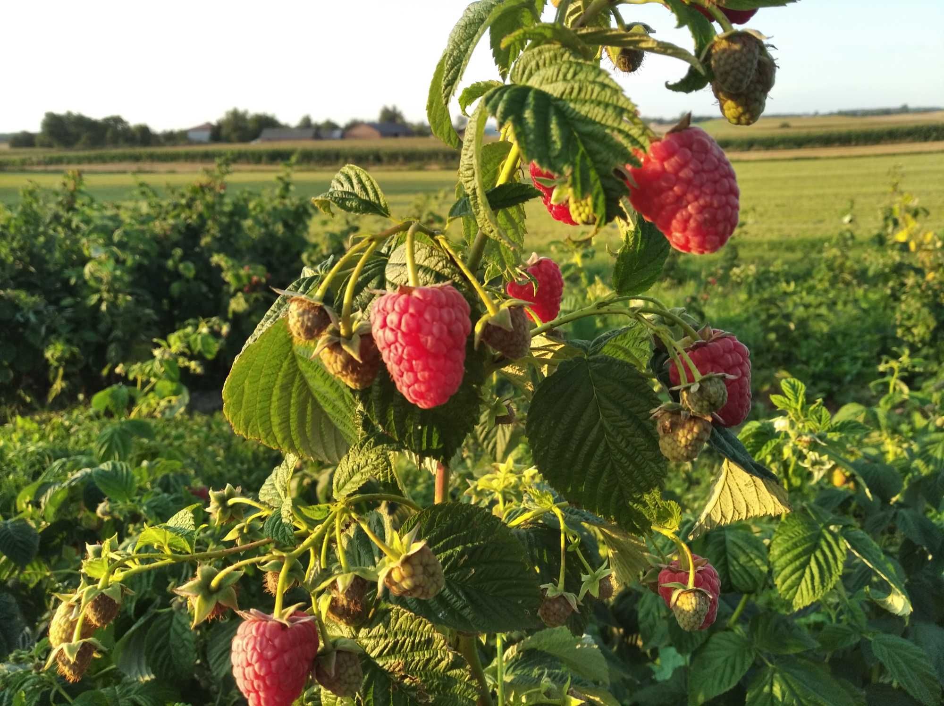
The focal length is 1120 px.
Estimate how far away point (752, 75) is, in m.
0.232
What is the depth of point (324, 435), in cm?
26.6
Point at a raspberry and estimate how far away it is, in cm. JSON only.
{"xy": [687, 190], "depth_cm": 22.4}
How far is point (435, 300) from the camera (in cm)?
22.8
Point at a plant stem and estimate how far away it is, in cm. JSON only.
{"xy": [351, 289], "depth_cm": 23.6}
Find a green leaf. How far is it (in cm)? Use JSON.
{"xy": [598, 438], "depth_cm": 26.6}
